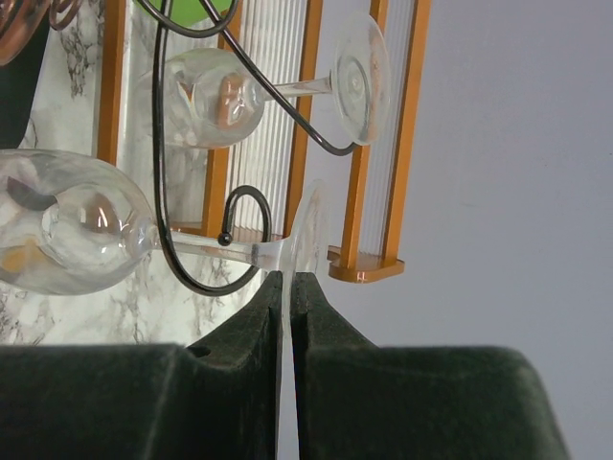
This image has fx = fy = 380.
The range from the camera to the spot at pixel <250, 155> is 0.60 meters.
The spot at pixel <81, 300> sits 0.43 meters from the camera.
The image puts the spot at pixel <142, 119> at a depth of 0.46 meters.
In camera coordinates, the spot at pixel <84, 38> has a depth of 0.39 meters.
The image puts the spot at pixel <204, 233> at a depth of 0.37 meters.
